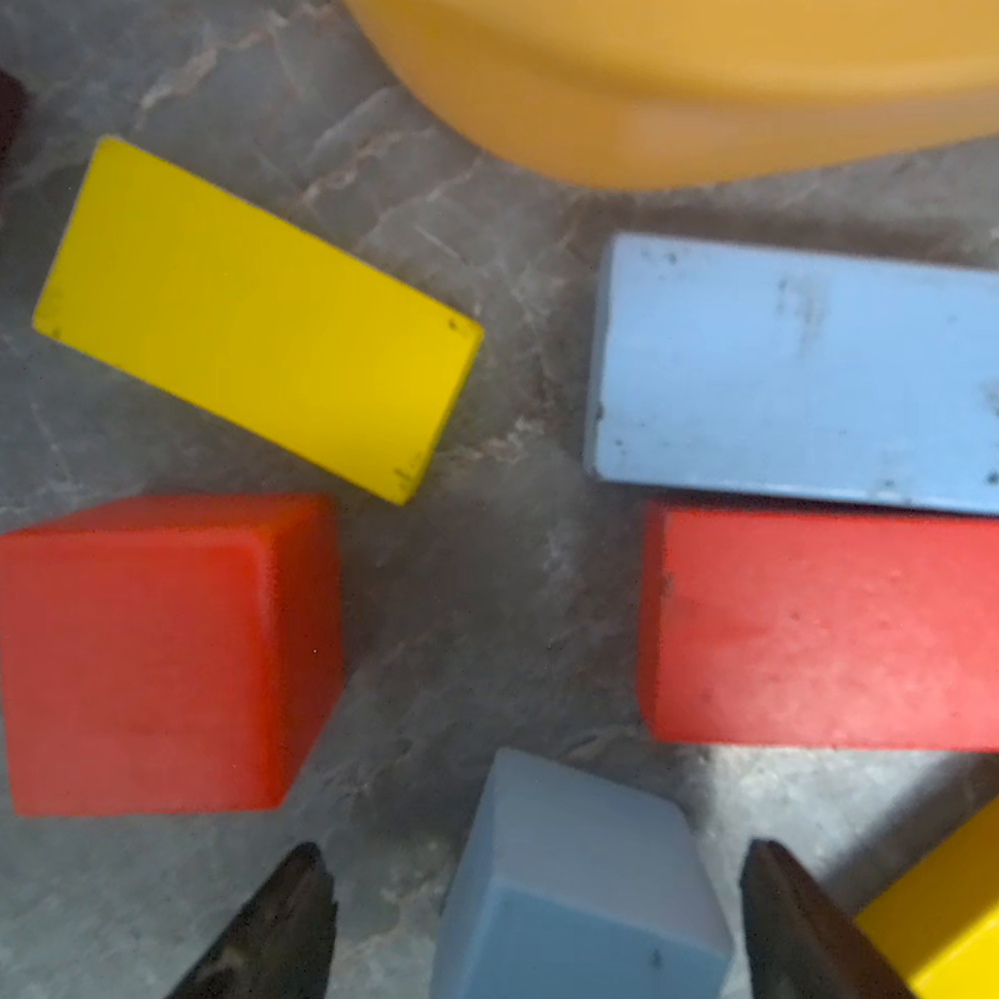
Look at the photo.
> After a top-bottom mirror of this image, would the red cube at (826,628) sit in the left or right half?
Right
> If the blue block at (586,945) were stacked directly on top of the light-blue cube at (792,374), which way would the blue block at (586,945) have to shift sideways in the image: right or left?
Right
> Suppose the red cube at (826,628) gets carried past the blue block at (586,945) to its far side. Would it go right or left across the image?
Left
